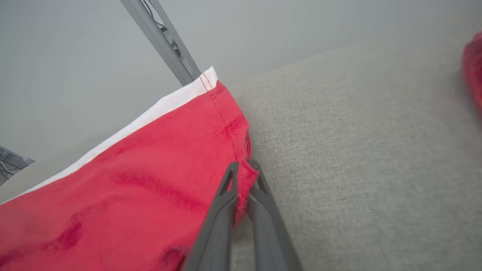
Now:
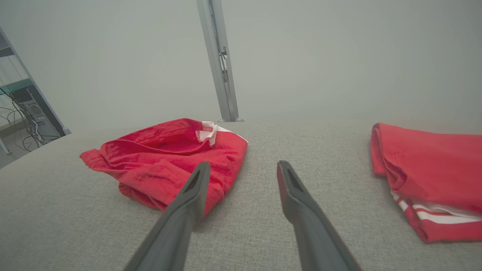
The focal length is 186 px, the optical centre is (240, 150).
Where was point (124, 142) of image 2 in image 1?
moved
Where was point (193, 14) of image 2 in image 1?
out of view
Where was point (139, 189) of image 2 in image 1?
moved
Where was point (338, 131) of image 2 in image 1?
[419, 49]
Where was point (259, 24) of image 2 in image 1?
out of view
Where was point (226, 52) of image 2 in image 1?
out of view
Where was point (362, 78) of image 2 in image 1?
out of view
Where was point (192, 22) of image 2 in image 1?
out of view
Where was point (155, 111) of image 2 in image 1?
[114, 96]
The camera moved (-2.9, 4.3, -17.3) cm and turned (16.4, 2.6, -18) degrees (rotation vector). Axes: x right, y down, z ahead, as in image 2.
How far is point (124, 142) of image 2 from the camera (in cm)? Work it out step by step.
Same point in image 1: it moved, so can't triangulate
Depth ~ 22.3 cm
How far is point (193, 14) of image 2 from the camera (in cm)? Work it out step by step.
Same point in image 1: out of view, so can't triangulate
Depth ~ 58.0 cm
